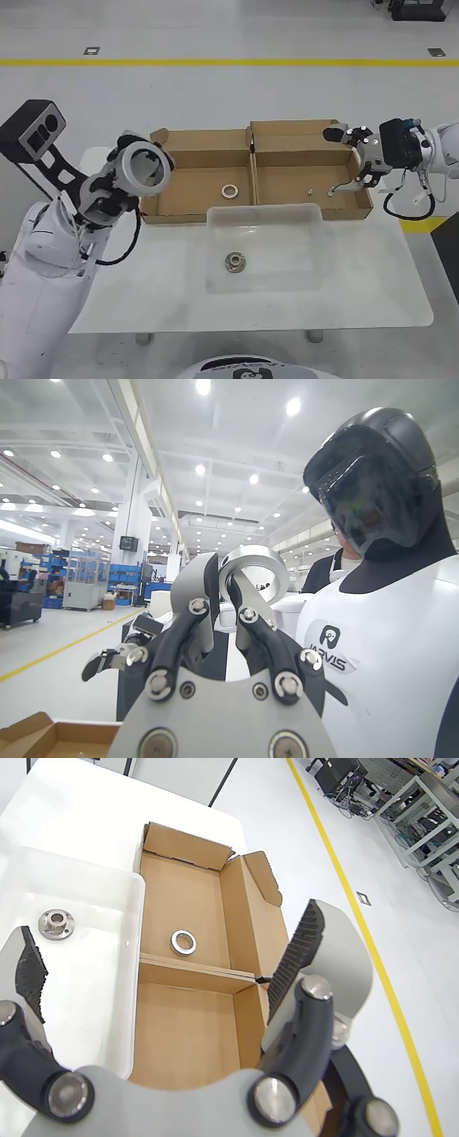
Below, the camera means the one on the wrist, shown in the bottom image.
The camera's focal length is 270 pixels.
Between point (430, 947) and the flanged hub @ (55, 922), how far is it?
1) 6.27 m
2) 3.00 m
2) 3.00 m
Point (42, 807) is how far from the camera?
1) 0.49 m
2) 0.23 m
1) 0.49 m
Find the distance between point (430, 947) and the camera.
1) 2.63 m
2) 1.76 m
1) 2.63 m
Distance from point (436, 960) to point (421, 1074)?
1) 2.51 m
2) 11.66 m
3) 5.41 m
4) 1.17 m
4) 1.17 m
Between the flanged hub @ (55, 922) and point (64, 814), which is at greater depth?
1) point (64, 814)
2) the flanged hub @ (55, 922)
1) point (64, 814)
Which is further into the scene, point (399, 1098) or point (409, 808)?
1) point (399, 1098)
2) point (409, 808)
2) point (409, 808)
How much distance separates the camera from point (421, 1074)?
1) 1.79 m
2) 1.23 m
1) 1.79 m
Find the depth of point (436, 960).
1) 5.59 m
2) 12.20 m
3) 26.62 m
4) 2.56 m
4) 2.56 m
